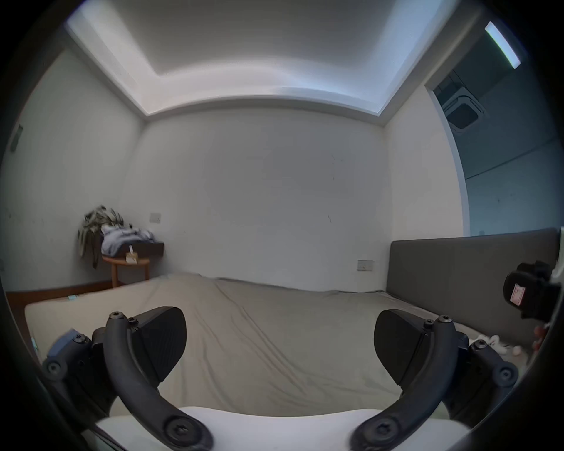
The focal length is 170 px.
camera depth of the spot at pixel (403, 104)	44.3 in
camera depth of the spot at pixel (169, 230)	58.4 in
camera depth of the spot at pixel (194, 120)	62.7 in
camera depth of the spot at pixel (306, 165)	60.3 in
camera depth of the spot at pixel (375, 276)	55.9 in
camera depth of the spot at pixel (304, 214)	58.6 in
